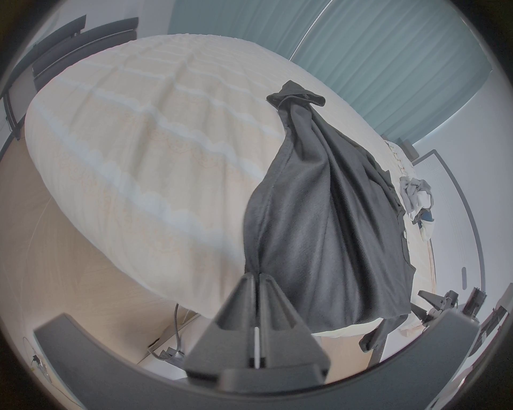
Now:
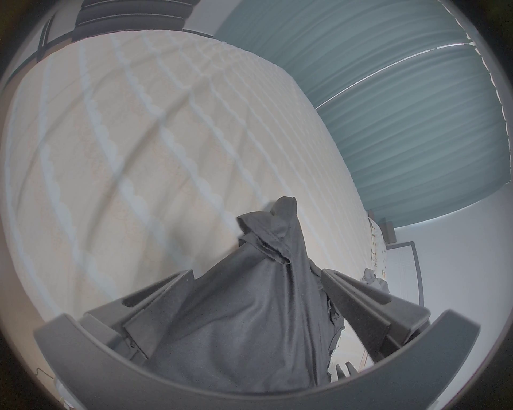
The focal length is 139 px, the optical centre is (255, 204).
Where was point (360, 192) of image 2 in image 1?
[366, 121]
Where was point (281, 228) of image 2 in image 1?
[300, 89]
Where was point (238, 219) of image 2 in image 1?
[268, 99]
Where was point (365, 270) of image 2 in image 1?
[400, 179]
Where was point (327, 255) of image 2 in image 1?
hidden
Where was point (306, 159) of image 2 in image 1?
[298, 83]
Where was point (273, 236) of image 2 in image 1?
[297, 92]
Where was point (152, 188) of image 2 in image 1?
[200, 83]
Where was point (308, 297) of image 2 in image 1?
[356, 160]
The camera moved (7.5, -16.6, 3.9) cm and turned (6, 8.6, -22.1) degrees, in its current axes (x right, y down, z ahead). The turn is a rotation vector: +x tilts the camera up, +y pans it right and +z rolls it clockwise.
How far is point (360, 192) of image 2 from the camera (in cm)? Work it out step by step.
Match in image 1: (366, 121)
Lens distortion: too large to triangulate
Estimated depth ≈ 136.5 cm
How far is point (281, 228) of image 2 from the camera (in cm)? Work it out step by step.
Match in image 1: (300, 89)
Lens distortion: too large to triangulate
Estimated depth ≈ 17.6 cm
